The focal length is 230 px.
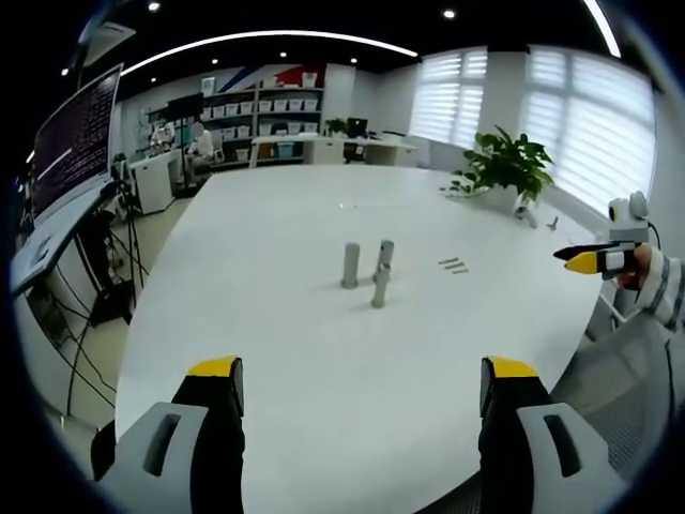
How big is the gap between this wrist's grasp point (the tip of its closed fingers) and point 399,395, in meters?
0.12

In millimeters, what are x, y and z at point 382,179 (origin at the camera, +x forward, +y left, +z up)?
(908, -103, 349)

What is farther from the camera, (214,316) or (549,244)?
(549,244)

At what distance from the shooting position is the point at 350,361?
23.0cm

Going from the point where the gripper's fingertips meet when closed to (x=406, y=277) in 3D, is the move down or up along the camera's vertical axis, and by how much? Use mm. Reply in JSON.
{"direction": "up", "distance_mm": 34}

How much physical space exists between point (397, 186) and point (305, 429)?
83.2 cm

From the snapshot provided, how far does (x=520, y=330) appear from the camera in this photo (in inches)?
10.96

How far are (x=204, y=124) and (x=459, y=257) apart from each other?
540.1 cm

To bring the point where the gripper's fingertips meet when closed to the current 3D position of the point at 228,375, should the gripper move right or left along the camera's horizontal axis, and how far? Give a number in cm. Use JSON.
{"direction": "left", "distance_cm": 6.0}

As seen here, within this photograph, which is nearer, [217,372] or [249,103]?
[217,372]

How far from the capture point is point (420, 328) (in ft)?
0.91

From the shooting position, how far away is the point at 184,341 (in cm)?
20.5

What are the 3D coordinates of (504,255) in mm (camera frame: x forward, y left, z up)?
(477, -360, 18)

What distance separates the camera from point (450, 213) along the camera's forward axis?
2.161 ft

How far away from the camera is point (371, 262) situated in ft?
1.27

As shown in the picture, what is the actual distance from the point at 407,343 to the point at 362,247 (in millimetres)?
216

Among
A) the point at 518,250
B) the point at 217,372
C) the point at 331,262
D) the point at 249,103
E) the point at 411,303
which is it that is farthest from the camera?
the point at 249,103

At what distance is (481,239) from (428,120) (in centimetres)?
387.8

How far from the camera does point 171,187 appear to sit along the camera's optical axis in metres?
2.46

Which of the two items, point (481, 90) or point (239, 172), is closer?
point (239, 172)

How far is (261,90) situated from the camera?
3.49m

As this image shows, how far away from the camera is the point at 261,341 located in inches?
9.19

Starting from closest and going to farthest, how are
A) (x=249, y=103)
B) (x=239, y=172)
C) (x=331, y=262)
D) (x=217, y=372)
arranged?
(x=217, y=372)
(x=331, y=262)
(x=239, y=172)
(x=249, y=103)

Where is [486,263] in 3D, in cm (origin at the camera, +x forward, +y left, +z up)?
(43.2, -27.4, -0.3)

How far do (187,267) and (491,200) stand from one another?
1.02 meters

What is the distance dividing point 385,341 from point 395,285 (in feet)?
0.35

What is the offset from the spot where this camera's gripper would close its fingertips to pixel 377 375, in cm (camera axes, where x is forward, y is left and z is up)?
(10.2, -1.7, -6.0)
